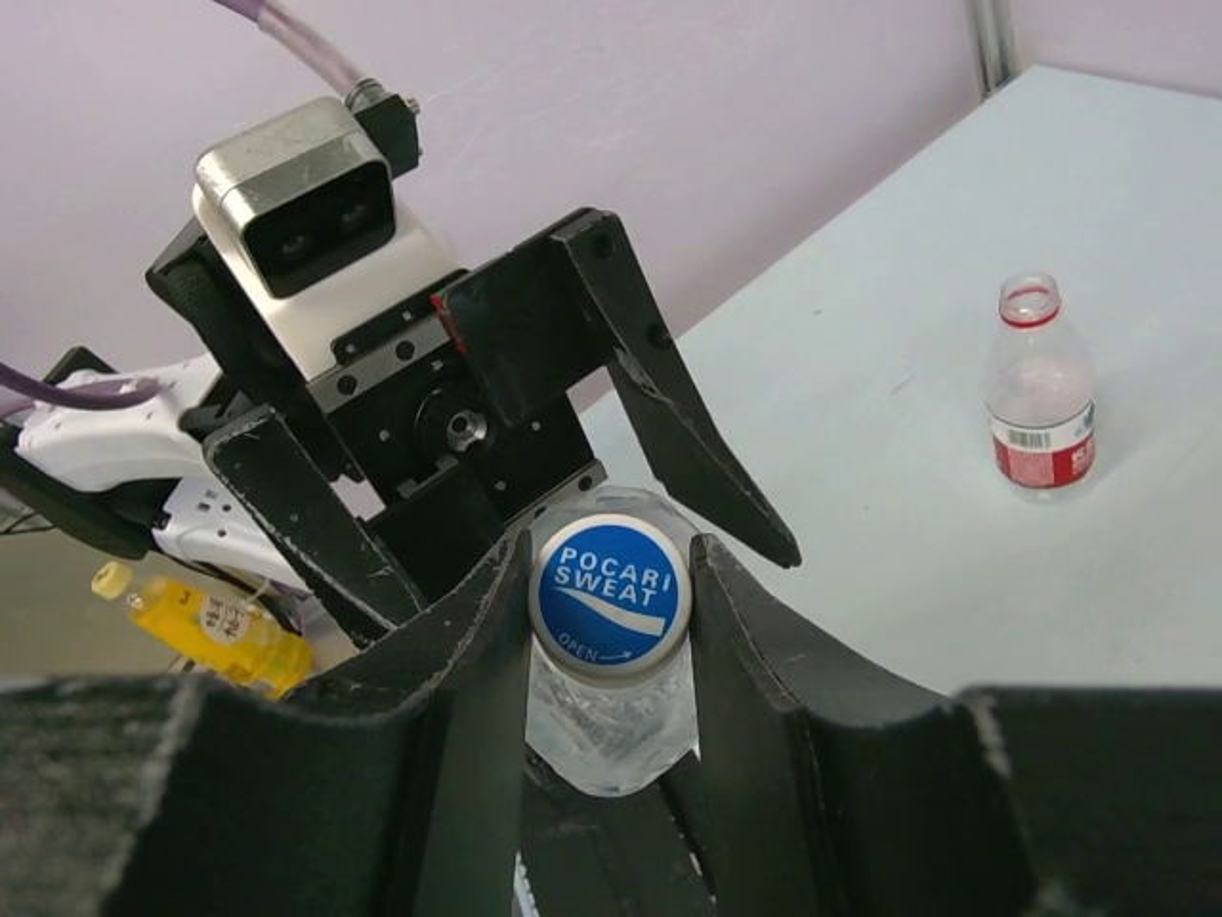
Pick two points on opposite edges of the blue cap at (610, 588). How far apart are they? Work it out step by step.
Actual size ≈ 2.8 cm
Endpoints: (610, 514), (610, 679)
Apparent size = 679 - 514 = 165 px
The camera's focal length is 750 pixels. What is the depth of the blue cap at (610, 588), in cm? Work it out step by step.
Distance = focal length * actual size / apparent size = 750 * 2.8 / 165 = 12.7 cm
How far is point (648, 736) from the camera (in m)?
0.169
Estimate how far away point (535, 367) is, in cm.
24.1
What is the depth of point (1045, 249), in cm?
64.5
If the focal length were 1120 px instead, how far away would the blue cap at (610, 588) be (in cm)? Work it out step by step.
Distance = focal length * actual size / apparent size = 1120 * 2.8 / 165 = 19.0 cm
